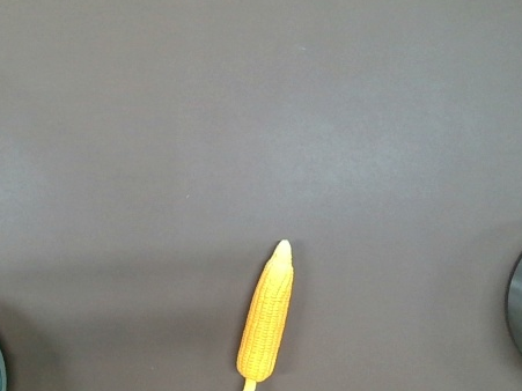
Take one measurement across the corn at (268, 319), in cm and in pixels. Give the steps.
Actual span ~ 4.6 cm
Endpoints: (247, 314), (283, 323)
Apparent span = sqrt((283 - 247)**2 + (323 - 314)**2) = 37 px
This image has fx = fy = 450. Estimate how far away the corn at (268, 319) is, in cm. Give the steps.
Distance from the camera = focal length * actual span / apparent span = 450 * 4.6 / 37 = 55.9 cm
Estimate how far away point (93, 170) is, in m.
0.599
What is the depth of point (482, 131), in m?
0.545
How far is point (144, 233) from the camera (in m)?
0.602
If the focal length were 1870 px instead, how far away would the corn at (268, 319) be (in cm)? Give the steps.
Distance from the camera = focal length * actual span / apparent span = 1870 * 4.6 / 37 = 232.5 cm
